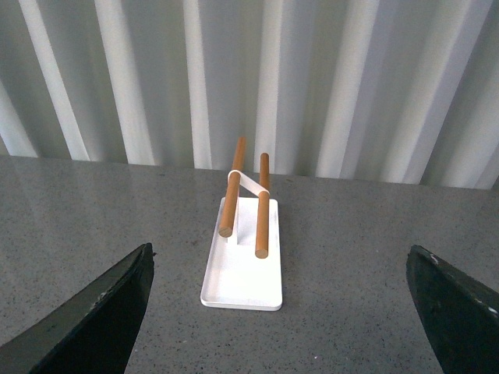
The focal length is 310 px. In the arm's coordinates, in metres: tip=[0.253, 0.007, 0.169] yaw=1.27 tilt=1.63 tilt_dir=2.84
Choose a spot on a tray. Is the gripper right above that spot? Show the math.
Tray: at (242, 273)
Spot straight below the gripper: below the image
Gap right in the image ≈ -0.012 m
Gap up in the image ≈ 0.273 m
Image right, in the arm's axes = (cos(yaw), sin(yaw)) = (cos(1.27), sin(1.27)) = (0.296, 0.955)
Image up, in the arm's axes = (-sin(yaw), cos(yaw)) = (-0.955, 0.296)
Move = gap right · image right + gap up · image up = -0.012 · (0.296, 0.955) + 0.273 · (-0.955, 0.296) = (-0.264, 0.069) m
New position = tip + move = (0.253, 0.007) + (-0.264, 0.069) = (-0.011, 0.076) m
Distance to move = √((-0.264)² + 0.069²) = 0.273 m
Lined up (within 0.02 m)? 0.273 ≥ 0.02, so no
